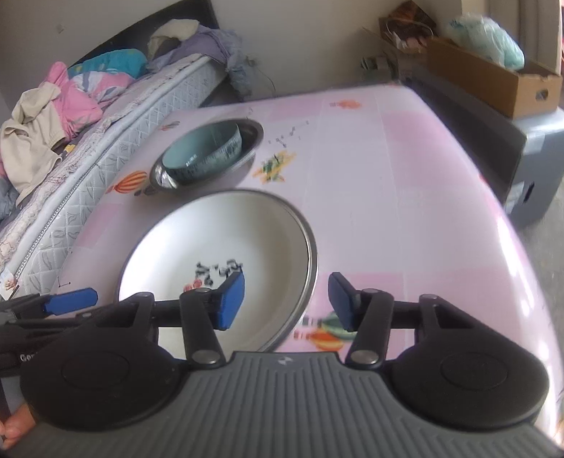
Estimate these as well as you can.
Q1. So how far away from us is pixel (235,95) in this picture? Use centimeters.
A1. 166.3 centimeters.

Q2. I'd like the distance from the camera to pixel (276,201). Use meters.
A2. 0.247 meters.

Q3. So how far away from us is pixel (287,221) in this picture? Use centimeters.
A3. 23.3 centimeters.

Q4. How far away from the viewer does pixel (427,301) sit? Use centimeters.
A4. 8.0 centimeters.

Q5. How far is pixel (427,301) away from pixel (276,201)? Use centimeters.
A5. 18.2 centimeters.

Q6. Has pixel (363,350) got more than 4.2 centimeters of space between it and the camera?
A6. Yes.

